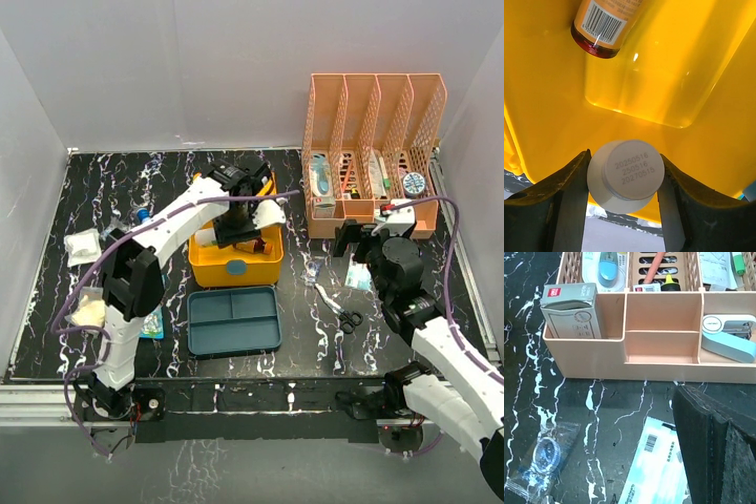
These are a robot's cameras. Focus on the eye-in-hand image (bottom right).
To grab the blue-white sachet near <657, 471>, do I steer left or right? Right, no doubt.
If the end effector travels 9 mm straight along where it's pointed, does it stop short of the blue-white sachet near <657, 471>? Yes
